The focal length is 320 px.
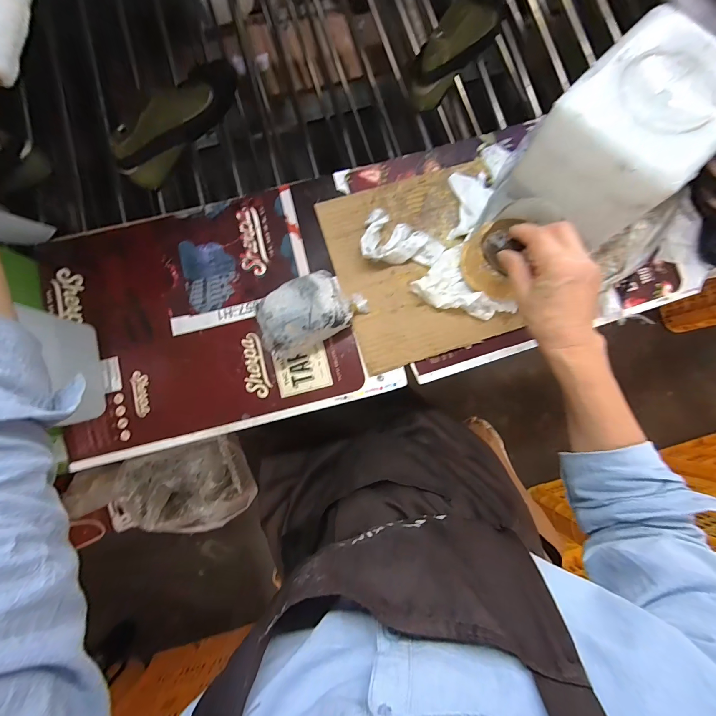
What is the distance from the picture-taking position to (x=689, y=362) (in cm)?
133.7

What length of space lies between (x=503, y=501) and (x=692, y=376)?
151.9 cm

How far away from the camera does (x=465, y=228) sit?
44.5 cm

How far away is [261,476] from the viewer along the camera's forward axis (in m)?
0.558

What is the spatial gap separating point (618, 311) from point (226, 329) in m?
0.539

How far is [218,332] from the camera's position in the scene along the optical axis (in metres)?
0.460

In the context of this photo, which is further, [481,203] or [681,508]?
[481,203]

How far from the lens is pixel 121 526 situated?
119.1 cm

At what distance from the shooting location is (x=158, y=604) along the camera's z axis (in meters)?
1.153

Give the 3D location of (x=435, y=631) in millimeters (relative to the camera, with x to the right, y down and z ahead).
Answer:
(43, 151, 179)

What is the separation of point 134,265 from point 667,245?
77.7cm

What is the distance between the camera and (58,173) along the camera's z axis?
0.560m

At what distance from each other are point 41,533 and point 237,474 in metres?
0.883

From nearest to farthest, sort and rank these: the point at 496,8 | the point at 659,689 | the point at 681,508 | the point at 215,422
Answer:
the point at 659,689
the point at 681,508
the point at 215,422
the point at 496,8

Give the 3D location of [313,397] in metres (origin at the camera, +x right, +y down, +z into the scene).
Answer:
(-0.061, 0.055, 0.443)

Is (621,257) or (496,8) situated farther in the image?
(496,8)

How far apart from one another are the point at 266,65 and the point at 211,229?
775 mm

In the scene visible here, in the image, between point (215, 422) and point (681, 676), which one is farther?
point (215, 422)

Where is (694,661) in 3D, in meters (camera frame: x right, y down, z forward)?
(0.152, 0.137, 0.147)

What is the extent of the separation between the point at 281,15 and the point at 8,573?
1282 mm

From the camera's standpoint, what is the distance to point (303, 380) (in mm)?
448

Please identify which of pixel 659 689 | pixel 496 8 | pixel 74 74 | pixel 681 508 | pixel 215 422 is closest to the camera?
pixel 659 689

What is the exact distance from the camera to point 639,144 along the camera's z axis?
285 millimetres
